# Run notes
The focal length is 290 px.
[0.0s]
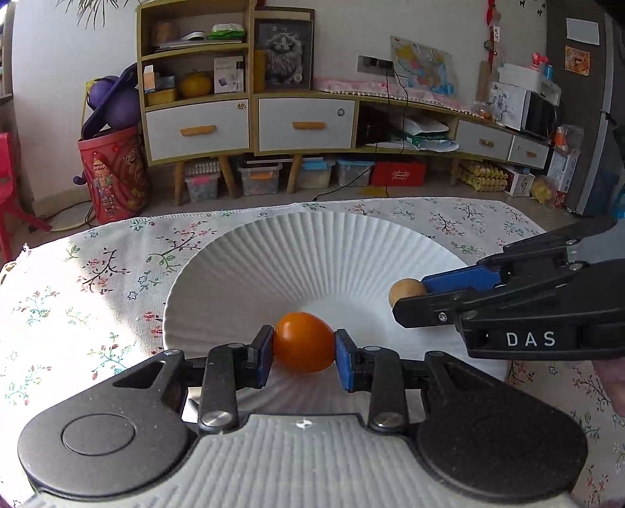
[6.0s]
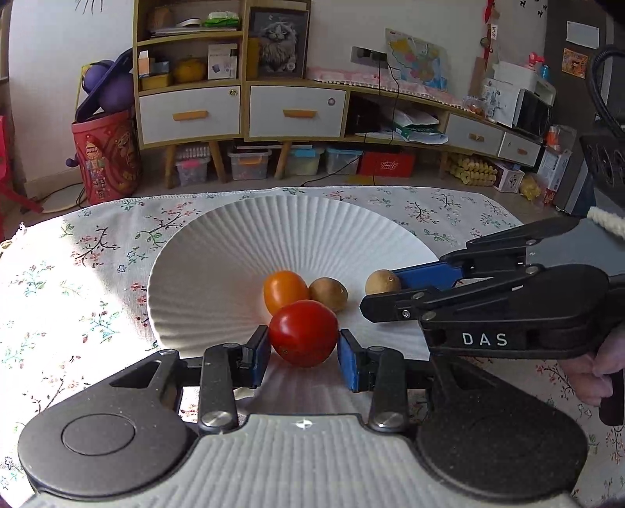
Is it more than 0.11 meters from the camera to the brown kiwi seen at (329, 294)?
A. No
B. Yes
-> B. Yes
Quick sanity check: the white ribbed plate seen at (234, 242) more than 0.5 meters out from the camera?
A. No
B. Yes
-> A. No
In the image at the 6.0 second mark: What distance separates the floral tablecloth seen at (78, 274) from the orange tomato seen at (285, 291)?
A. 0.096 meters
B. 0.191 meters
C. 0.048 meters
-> B. 0.191 meters
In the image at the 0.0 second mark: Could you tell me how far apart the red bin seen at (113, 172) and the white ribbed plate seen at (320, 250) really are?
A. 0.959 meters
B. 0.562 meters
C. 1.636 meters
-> A. 0.959 meters
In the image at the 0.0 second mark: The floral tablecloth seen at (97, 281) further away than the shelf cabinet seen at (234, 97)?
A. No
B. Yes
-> A. No
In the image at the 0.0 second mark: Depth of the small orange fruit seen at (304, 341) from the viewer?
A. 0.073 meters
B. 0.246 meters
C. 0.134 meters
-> C. 0.134 meters
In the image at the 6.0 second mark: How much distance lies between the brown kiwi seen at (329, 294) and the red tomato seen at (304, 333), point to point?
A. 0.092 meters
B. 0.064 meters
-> B. 0.064 meters
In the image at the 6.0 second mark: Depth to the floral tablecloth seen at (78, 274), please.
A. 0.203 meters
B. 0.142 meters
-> A. 0.203 meters
